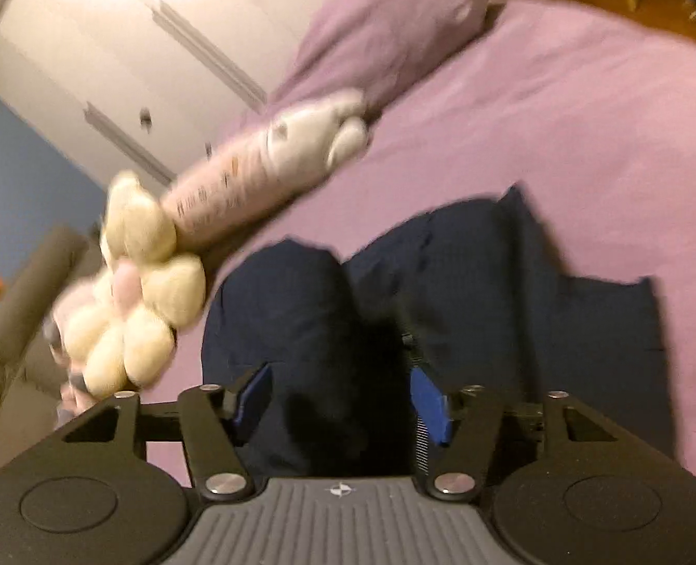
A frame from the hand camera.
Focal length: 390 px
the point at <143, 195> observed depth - 70.4 cm
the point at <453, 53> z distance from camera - 60.1 cm
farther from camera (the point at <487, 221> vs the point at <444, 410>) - the point at <487, 221>
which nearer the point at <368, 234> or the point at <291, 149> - the point at <368, 234>
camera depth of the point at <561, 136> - 31.1 cm
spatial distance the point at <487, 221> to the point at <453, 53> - 56.7 cm
